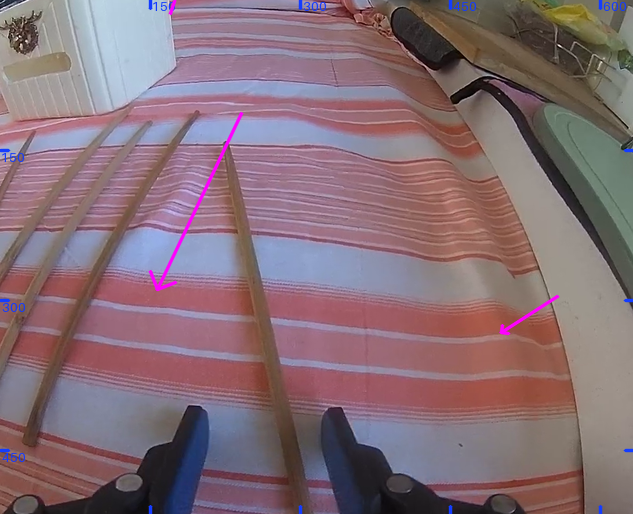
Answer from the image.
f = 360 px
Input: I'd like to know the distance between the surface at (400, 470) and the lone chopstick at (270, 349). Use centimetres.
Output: They're about 7 cm apart.
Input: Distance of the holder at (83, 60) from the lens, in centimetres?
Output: It's 20 cm away.
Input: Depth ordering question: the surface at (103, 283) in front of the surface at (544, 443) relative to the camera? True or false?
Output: False
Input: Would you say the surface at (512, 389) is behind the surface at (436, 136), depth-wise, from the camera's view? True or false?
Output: False
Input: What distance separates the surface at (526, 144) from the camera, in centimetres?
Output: Estimated at 18 cm.
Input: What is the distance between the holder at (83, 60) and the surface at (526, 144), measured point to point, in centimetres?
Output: I'd say 31 cm.
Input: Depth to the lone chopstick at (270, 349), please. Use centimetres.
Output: 13 cm or so.
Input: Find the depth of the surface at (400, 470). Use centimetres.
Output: About 11 cm from the camera.
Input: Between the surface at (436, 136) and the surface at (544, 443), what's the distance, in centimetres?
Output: 22 cm or so.
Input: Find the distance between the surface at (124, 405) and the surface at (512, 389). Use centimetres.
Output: ~16 cm
